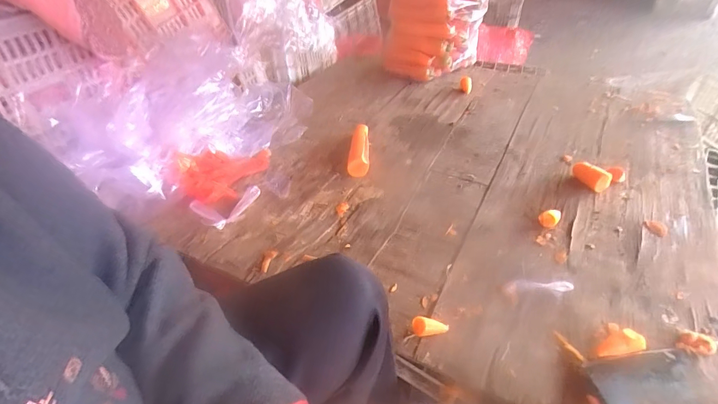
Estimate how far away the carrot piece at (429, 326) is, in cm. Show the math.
Opposite edges: (410, 326), (448, 326)
Actual size ≈ 5.3 cm
Size in the image = 448 − 410 = 38 px
Focal length ≈ 400 px
Depth = focal length × actual size ÷ size in the image = 400 × 5.3 ÷ 38 = 55.8 cm
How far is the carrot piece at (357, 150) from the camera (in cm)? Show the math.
Opposite edges: (363, 124), (356, 178)
Actual size ≈ 11.8 cm
Size in the image = √((363 − 356)² + (178 − 124)²) = 54 px
Depth = focal length × actual size ÷ size in the image = 400 × 11.8 ÷ 54 = 87.4 cm
